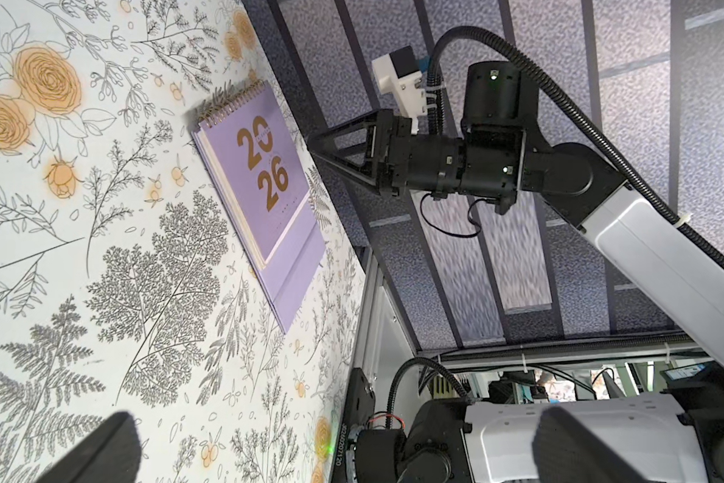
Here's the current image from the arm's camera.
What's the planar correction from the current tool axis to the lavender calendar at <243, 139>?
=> left: 87 millimeters and down: 49 millimeters
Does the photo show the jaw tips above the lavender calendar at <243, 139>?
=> no
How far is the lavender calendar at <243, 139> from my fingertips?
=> approximately 334 millimeters
